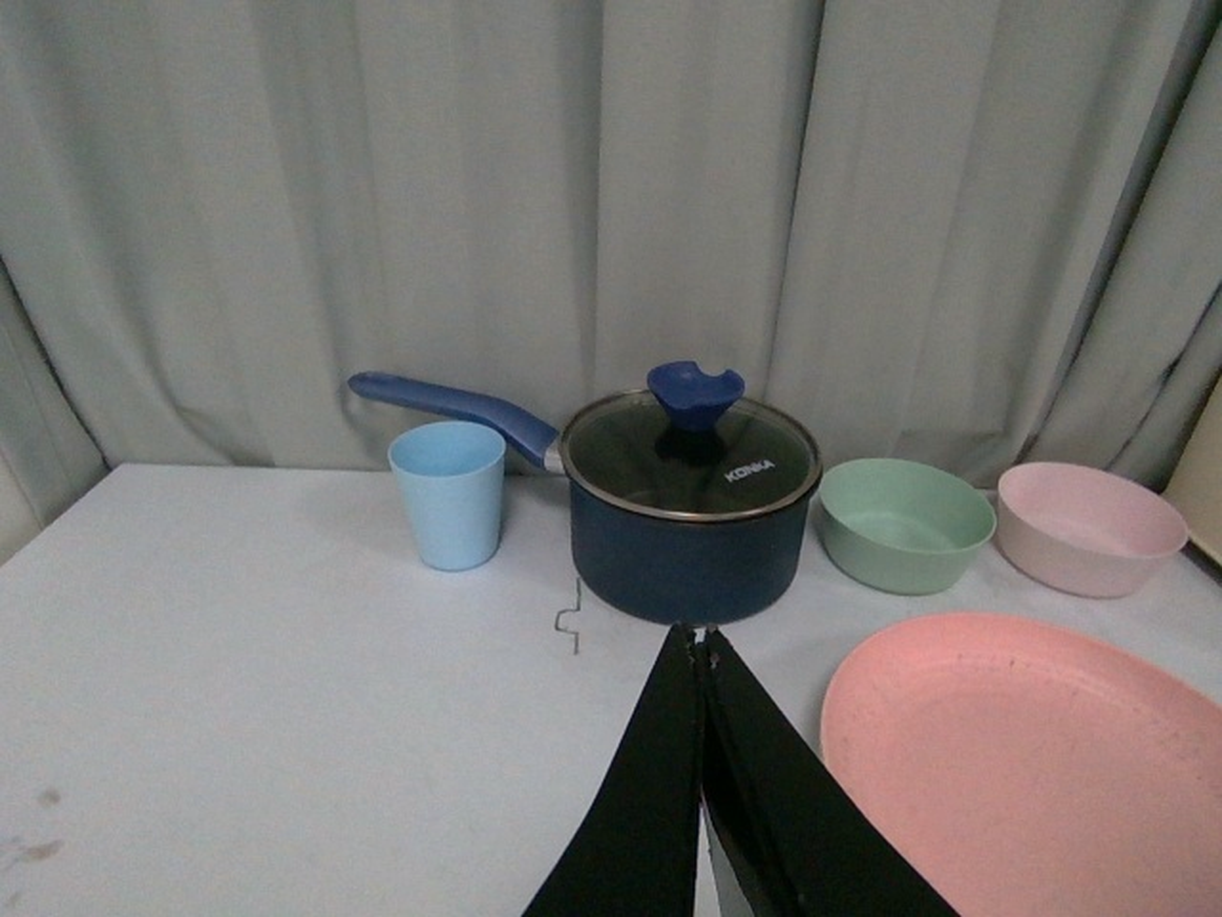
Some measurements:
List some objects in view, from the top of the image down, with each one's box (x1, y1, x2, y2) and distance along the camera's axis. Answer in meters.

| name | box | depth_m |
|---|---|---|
| beige curtain | [0, 0, 1222, 495] | 0.514 |
| dark blue saucepan | [348, 361, 823, 625] | 0.459 |
| light blue cup | [388, 420, 506, 571] | 0.549 |
| green bowl | [817, 458, 997, 596] | 0.589 |
| pink bowl | [997, 462, 1188, 598] | 0.590 |
| pink plate | [821, 611, 1222, 917] | 0.395 |

